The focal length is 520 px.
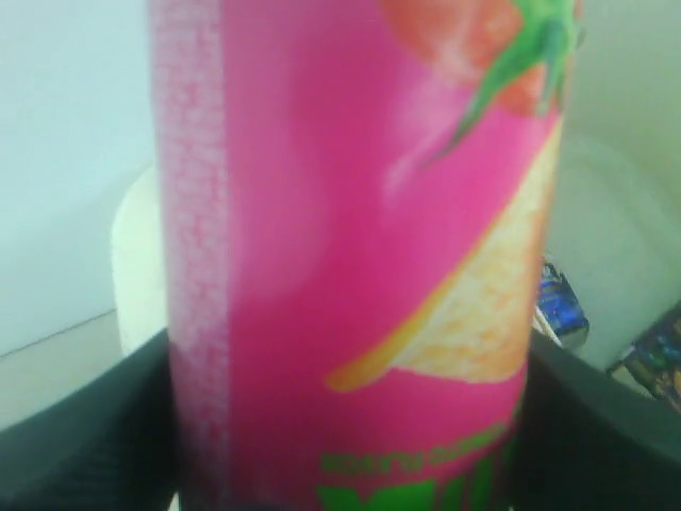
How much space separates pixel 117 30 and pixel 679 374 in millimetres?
365

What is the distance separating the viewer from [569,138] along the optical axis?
0.425 metres

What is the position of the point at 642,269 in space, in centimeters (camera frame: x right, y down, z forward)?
(21.7, 2.7, 37.9)

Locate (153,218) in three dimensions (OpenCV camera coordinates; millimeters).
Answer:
(-113, -8, 323)

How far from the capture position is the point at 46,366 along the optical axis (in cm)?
43.3

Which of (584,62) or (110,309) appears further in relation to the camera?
(110,309)

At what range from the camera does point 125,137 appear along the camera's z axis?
0.981 ft

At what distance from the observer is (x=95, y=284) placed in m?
0.406

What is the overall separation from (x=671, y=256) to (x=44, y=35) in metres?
0.409

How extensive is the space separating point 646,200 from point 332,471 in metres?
0.401

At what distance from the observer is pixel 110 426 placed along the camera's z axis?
73mm

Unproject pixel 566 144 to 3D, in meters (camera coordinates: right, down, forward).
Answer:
(0.186, -0.071, 0.431)

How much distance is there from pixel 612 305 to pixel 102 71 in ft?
1.155

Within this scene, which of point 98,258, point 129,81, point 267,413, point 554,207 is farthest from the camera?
point 554,207

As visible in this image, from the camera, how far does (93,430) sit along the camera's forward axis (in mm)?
71

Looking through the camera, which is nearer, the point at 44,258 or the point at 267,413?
the point at 267,413

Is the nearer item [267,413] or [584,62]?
[267,413]

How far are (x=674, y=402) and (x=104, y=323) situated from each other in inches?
16.45

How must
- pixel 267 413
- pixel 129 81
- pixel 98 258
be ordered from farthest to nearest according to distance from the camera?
pixel 98 258 > pixel 129 81 > pixel 267 413

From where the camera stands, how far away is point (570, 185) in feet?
1.385

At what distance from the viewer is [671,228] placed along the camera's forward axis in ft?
1.258

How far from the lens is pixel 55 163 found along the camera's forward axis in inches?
11.69

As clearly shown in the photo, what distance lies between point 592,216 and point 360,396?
15.20 inches
